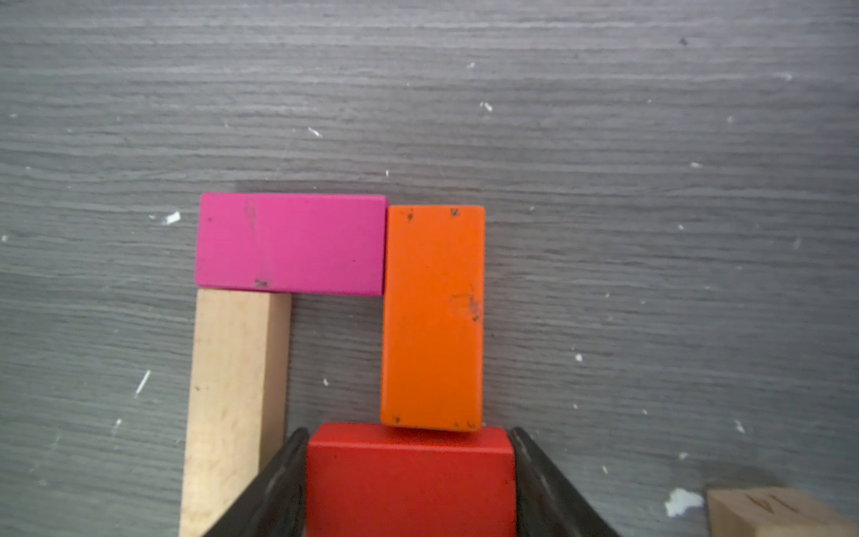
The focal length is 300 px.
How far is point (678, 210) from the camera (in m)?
0.094
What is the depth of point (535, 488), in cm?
7.3
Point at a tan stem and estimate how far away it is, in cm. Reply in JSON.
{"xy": [232, 394], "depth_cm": 9.0}
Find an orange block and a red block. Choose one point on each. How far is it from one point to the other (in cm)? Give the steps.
Orange block: at (431, 316), depth ≈ 8.5 cm
Red block: at (410, 484), depth ≈ 7.9 cm
Difference across the image ≈ 4.1 cm
Depth difference = 8.5 − 7.9 = 0.6 cm
Total distance = √(difference across the image² + depth difference²) = √(4.1² + 0.6²) = 4.1 cm
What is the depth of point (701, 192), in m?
0.094
